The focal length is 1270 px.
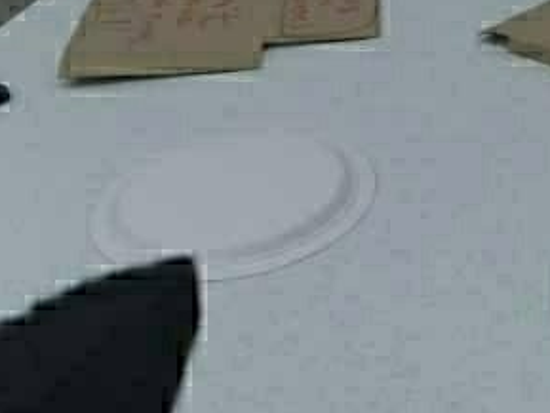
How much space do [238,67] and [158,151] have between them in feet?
0.490

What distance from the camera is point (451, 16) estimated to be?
1.188 metres

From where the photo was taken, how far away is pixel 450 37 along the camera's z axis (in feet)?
3.764

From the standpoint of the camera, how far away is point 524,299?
0.793 metres

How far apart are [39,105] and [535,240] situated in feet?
1.675

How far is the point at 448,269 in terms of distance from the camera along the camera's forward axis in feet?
2.740

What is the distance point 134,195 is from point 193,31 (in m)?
0.294

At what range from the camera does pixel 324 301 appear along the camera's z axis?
2.712 ft

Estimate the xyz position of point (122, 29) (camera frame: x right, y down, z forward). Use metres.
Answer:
(-0.147, -0.173, 1.252)

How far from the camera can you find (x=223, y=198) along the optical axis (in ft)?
3.144

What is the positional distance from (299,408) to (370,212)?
8.46 inches

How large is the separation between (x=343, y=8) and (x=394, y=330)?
51.6 cm

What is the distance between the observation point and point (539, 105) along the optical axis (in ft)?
3.318

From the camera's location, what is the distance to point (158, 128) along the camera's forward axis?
42.38 inches

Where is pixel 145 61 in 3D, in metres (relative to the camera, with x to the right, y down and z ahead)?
(-0.118, -0.133, 1.180)

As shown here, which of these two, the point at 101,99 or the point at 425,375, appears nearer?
the point at 425,375

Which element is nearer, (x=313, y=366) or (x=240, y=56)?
(x=313, y=366)

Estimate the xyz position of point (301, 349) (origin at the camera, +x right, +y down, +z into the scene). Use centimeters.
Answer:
(1.7, 8.9, 78.8)

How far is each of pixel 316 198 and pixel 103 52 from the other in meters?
0.357

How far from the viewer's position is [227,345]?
80.4 cm
